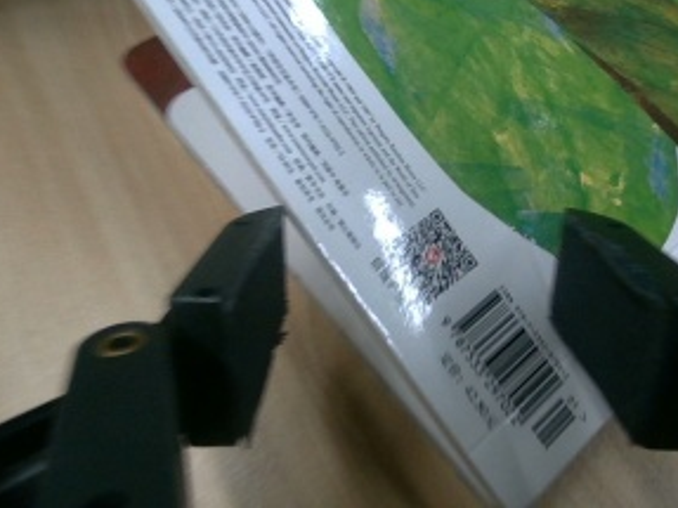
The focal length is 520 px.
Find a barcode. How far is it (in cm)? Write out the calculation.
Location: (509, 357)
Edges: (472, 309), (542, 404)
Apparent size = sqrt((542 - 472)^2 + (404 - 309)^2) = 118 px
Physical size ≈ 2.4 cm
Distance = focal length * physical size / apparent size = 520 * 2.4 / 118 = 10.6 cm
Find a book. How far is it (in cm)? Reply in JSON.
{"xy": [428, 90], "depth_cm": 11.9}
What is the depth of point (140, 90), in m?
0.172
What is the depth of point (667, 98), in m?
0.137
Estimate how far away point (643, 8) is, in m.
0.145
